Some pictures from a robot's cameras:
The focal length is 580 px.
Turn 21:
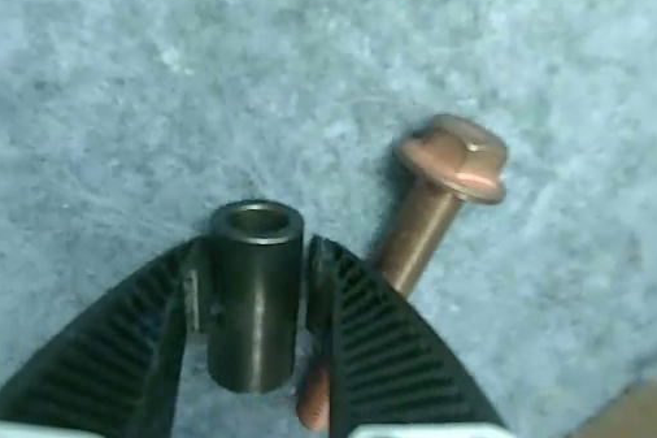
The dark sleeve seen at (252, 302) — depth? 0.107 meters
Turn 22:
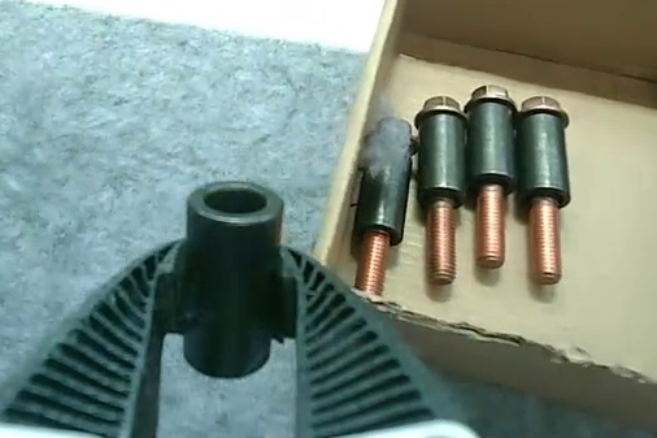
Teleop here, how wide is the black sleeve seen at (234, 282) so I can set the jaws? 0.021 meters
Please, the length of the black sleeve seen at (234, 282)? 0.039 meters
